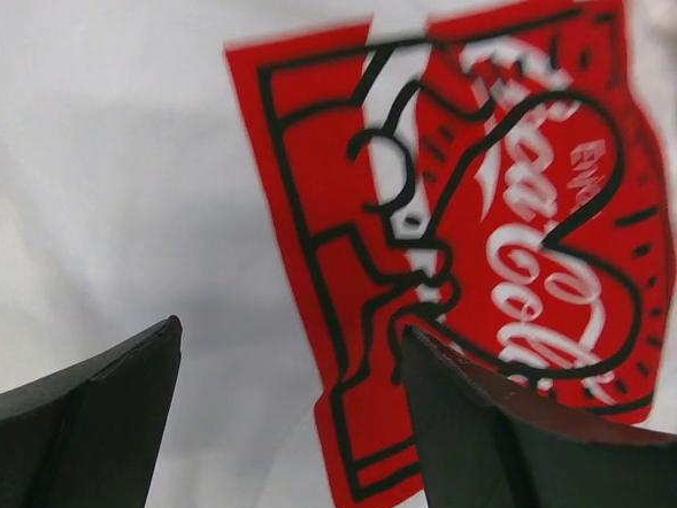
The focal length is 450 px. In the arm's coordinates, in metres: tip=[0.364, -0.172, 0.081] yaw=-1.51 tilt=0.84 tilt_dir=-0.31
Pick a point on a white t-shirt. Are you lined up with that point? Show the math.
White t-shirt: at (106, 209)
Spot straight below the gripper: (244, 302)
Error right in the image ≈ -0.058 m
Error up in the image ≈ 0.042 m
Image right, in the arm's axes = (cos(yaw), sin(yaw)) = (cos(-1.51), sin(-1.51)) = (0.061, -0.998)
Image up, in the arm's axes = (-sin(yaw), cos(yaw)) = (0.998, 0.061)
Move = error right × image right + error up × image up = -0.058 × (0.061, -0.998) + 0.042 × (0.998, 0.061) = (0.038, 0.060) m
Goal = tip + move = (0.364, -0.172) + (0.038, 0.060) = (0.402, -0.112) m
Distance to move = √(0.038² + 0.060²) = 0.071 m
Lined up (within 0.02 m)? 0.071 ≥ 0.02, so no
